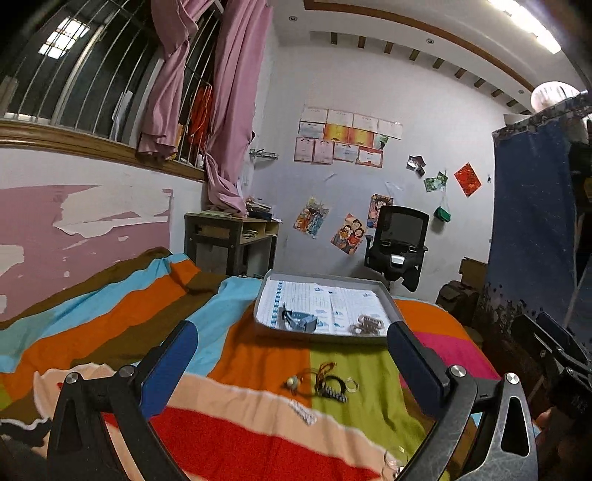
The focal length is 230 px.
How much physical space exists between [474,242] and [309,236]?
6.833 feet

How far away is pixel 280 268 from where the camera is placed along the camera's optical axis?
100.38 inches

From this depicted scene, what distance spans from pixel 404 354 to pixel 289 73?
3.14 m

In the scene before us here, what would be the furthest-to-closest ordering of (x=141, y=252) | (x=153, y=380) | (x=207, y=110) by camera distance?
1. (x=207, y=110)
2. (x=141, y=252)
3. (x=153, y=380)

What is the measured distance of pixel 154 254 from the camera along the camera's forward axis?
3.272 feet

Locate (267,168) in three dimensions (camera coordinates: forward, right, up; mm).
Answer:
(2401, -280, 995)

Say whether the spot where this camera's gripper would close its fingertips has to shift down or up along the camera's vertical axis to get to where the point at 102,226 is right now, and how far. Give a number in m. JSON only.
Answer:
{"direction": "up", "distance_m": 0.164}

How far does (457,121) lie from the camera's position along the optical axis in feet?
6.32

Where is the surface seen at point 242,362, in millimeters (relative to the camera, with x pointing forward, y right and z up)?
(418, -99, -209)

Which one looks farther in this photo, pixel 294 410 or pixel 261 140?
pixel 261 140

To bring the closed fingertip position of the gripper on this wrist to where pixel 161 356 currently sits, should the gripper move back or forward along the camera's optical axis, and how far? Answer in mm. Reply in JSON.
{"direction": "back", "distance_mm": 58}

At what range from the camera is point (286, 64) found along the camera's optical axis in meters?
2.14

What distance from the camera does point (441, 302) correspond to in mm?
1420

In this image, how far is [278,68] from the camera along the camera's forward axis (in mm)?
2163

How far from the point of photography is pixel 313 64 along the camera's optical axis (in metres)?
2.10

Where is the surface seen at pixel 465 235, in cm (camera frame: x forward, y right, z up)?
(214.6, 207.1, 27.0)

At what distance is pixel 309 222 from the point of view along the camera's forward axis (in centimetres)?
243.1

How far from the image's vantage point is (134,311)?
603 mm

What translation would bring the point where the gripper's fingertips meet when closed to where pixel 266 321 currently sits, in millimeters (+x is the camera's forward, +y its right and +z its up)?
(375, -59, -111)

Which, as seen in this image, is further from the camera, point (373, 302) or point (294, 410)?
point (373, 302)

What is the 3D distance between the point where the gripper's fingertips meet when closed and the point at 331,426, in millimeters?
292

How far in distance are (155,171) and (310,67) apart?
96.50 inches

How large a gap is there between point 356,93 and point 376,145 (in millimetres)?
723

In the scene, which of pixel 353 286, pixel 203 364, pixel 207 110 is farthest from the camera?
pixel 207 110

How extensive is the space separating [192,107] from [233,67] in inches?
18.15

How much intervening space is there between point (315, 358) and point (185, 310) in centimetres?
48.4
